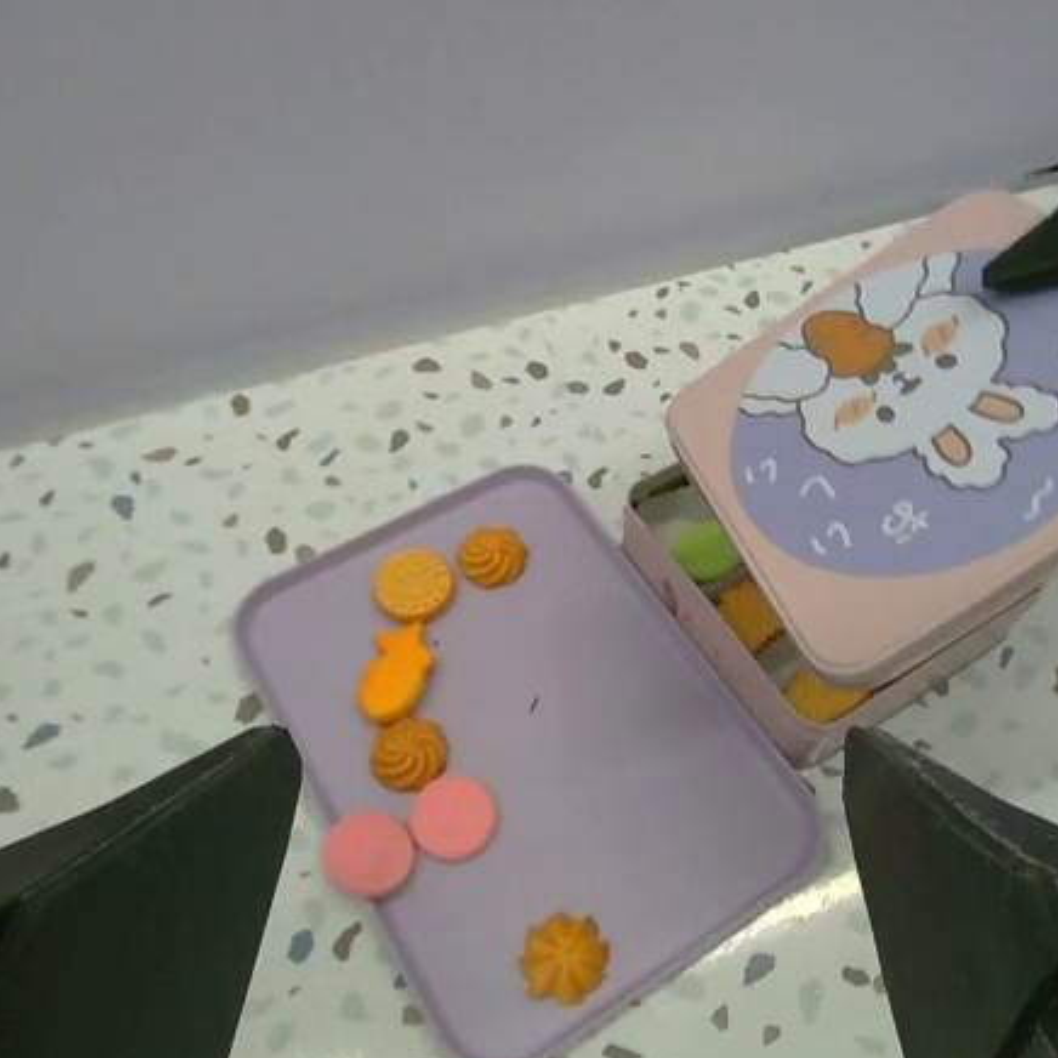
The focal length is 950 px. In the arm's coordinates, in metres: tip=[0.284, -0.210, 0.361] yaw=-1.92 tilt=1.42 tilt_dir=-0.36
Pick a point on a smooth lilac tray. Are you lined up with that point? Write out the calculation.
Smooth lilac tray: at (629, 753)
Where the gripper would land, going straight down: (580, 1052)
Offset right in the image ≈ 0.026 m
Offset up in the image ≈ 0.149 m
Image right, in the arm's axes = (cos(yaw), sin(yaw)) = (cos(-1.92), sin(-1.92)) = (-0.342, -0.940)
Image up, in the arm's axes = (-sin(yaw), cos(yaw)) = (0.940, -0.342)
Move = offset right * image right + offset up * image up = 0.026 * (-0.342, -0.940) + 0.149 * (0.940, -0.342) = (0.131, -0.075) m
Goal = tip + move = (0.284, -0.210) + (0.131, -0.075) = (0.415, -0.285) m
Distance to move = sqrt(0.131^2 + (-0.075)^2) = 0.151 m
Lined up (within 0.02 m)? 0.151 >= 0.02, so no
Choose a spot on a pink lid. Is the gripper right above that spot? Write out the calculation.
Pink lid: at (967, 438)
Where the gripper would land, going straight down: (580, 1052)
Offset right in the image ≈ 0.144 m
Offset up in the image ≈ 0.178 m
Image right, in the arm's axes = (cos(yaw), sin(yaw)) = (cos(-1.92), sin(-1.92)) = (-0.342, -0.940)
Image up, in the arm's axes = (-sin(yaw), cos(yaw)) = (0.940, -0.342)
Move = offset right * image right + offset up * image up = 0.144 * (-0.342, -0.940) + 0.178 * (0.940, -0.342) = (0.118, -0.196) m
Goal = tip + move = (0.284, -0.210) + (0.118, -0.196) = (0.402, -0.406) m
Distance to move = sqrt(0.118^2 + (-0.196)^2) = 0.229 m
Lined up (within 0.02 m)? 0.229 >= 0.02, so no
